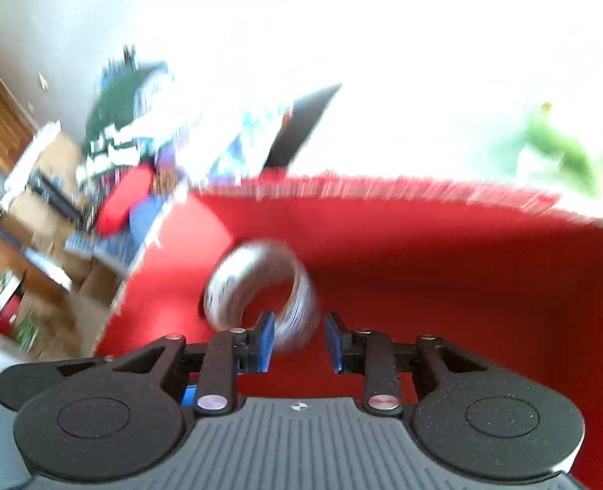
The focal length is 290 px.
Q1. Find the depth of the point at (492, 399). Answer in cm. Tell me briefly.
A1. The point at (492, 399) sits 4.9 cm from the camera.

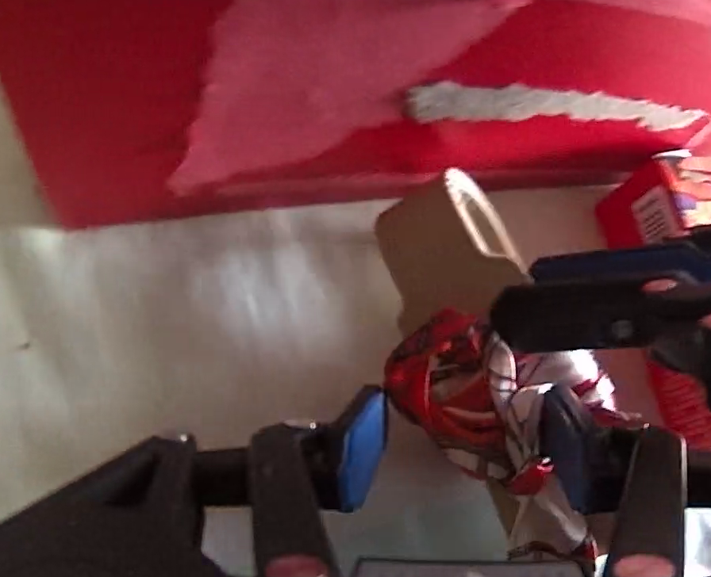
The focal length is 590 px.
Q2. Find the depth of the point at (28, 437). Answer in cm. Tell me briefly.
A2. The point at (28, 437) sits 16.7 cm from the camera.

